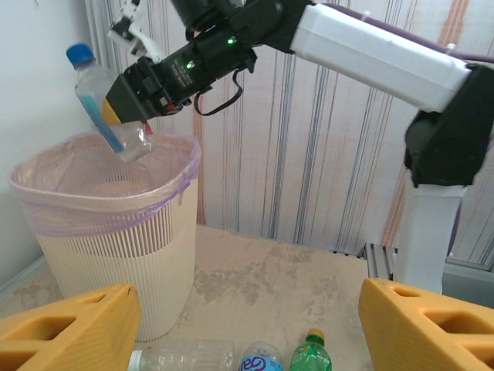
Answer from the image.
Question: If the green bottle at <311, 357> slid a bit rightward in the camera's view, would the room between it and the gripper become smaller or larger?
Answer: larger

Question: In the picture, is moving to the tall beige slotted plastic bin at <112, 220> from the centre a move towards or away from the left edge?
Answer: towards

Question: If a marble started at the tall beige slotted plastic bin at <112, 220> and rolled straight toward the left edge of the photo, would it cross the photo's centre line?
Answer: no

